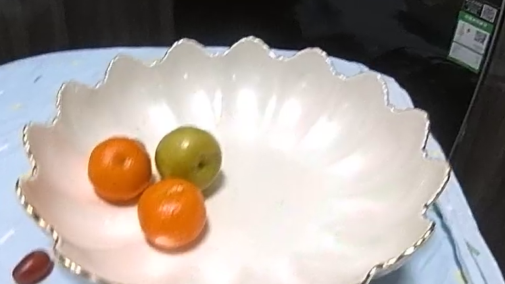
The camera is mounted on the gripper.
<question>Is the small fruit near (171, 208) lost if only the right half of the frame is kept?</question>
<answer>yes</answer>
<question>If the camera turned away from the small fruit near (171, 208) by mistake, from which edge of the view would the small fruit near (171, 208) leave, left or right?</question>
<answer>left</answer>
